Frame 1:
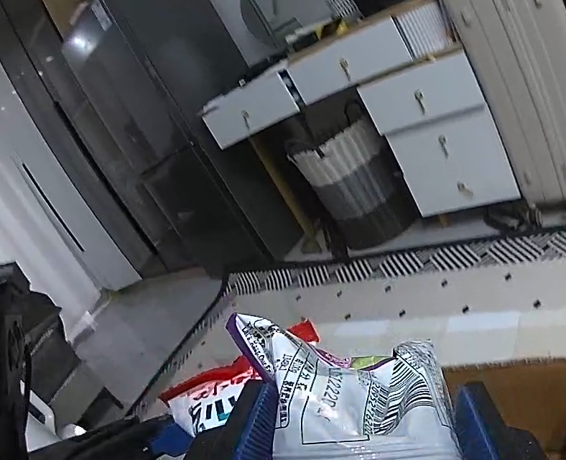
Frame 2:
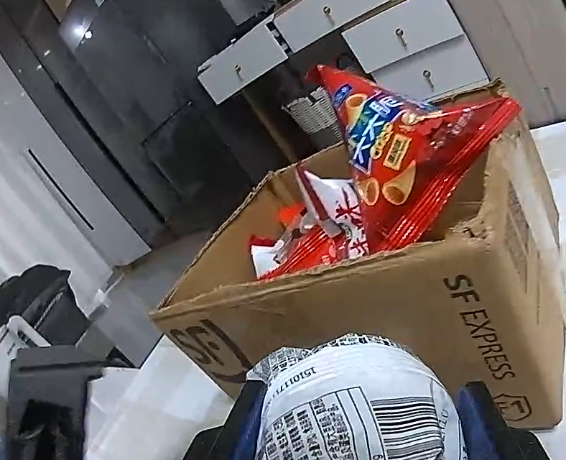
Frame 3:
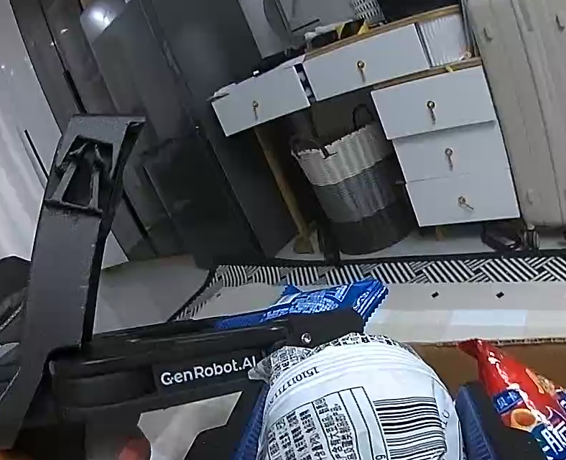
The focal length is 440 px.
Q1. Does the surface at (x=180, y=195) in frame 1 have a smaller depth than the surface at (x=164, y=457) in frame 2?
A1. Nope.

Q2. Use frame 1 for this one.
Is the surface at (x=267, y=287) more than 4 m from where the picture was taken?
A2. Nope.

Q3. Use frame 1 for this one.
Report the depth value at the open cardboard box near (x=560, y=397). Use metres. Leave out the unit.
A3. 0.20

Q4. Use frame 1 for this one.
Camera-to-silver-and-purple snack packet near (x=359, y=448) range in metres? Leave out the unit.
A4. 0.09

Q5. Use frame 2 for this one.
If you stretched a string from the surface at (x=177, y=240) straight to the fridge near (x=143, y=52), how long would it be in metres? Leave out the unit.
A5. 1.44

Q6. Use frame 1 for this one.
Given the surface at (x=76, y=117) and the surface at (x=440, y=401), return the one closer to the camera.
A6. surface at (x=440, y=401)

